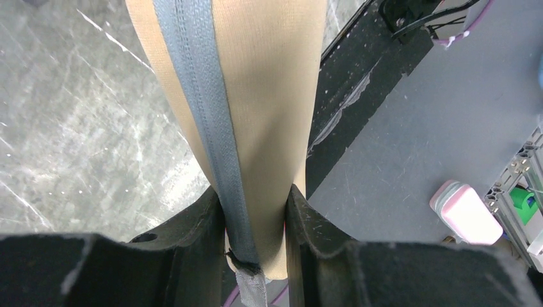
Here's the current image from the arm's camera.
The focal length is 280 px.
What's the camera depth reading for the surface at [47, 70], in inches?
The surface at [47, 70] lies at roughly 10.0 in from the camera.
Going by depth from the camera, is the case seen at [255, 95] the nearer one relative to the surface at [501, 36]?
Yep
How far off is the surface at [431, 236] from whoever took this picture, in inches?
The camera depth at the surface at [431, 236] is 22.1 in.
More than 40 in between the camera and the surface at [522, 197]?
Nope
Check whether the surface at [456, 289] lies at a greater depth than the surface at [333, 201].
Nope
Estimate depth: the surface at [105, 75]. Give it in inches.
The camera is separated from the surface at [105, 75] by 10.8 in.
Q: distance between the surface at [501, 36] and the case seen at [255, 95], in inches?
The actual distance between the surface at [501, 36] and the case seen at [255, 95] is close to 23.8 in.
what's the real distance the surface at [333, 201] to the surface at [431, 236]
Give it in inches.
Between the surface at [333, 201] and the surface at [431, 236], the distance is 11.1 in.
